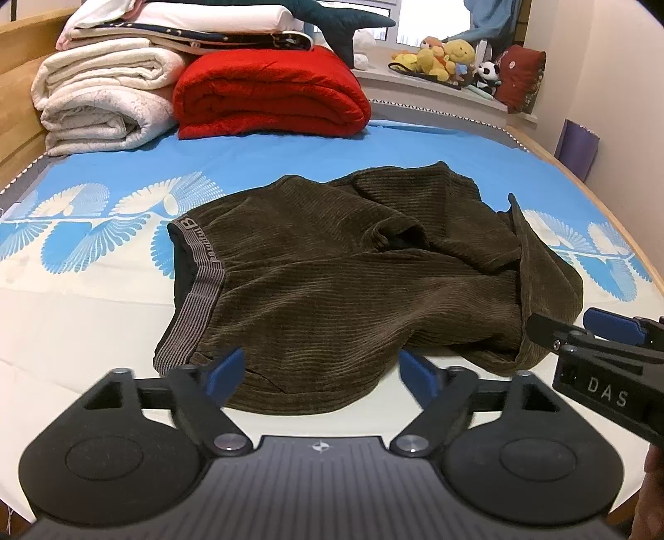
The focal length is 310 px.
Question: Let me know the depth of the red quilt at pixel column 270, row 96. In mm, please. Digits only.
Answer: 701

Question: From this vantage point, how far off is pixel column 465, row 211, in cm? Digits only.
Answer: 53.5

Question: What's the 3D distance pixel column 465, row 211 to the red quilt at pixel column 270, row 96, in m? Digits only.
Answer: 0.565

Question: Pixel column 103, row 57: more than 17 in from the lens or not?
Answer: yes

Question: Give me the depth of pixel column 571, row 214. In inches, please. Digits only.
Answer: 26.6

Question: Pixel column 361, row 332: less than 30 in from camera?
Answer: yes

